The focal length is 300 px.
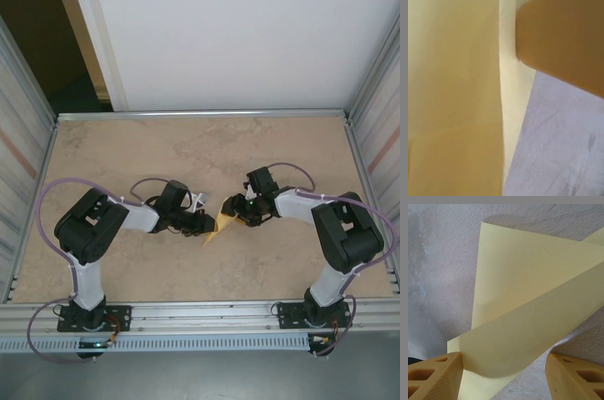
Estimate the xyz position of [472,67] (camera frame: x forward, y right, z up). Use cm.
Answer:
(10.1, -1.1, 1.0)

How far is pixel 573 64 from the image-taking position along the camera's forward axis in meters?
0.072

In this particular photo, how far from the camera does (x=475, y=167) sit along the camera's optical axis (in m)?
0.107

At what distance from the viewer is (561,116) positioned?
204 millimetres

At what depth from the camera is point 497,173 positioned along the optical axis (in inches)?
4.37

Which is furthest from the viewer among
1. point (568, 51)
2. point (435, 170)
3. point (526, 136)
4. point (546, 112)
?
point (546, 112)

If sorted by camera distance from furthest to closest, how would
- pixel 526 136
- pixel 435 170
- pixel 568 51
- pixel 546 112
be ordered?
pixel 546 112 > pixel 526 136 > pixel 435 170 > pixel 568 51

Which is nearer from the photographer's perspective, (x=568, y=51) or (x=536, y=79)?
(x=568, y=51)

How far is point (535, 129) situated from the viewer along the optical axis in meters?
0.167

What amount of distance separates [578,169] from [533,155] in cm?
10.1

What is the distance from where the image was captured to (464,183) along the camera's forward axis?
0.343ft

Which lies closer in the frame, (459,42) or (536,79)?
(459,42)

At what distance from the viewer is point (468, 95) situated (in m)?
0.105

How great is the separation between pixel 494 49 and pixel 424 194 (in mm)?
52

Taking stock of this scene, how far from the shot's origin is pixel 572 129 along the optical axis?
0.739 feet

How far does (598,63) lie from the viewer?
66mm

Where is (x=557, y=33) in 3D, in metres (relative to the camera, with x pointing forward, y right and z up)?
(0.074, 0.012, 0.015)

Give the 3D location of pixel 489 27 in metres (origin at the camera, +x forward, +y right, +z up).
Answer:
(0.101, -0.005, 0.023)

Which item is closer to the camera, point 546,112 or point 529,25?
point 529,25

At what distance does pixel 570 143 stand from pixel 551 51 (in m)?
0.160

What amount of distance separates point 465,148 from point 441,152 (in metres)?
0.012

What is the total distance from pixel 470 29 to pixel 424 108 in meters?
0.031
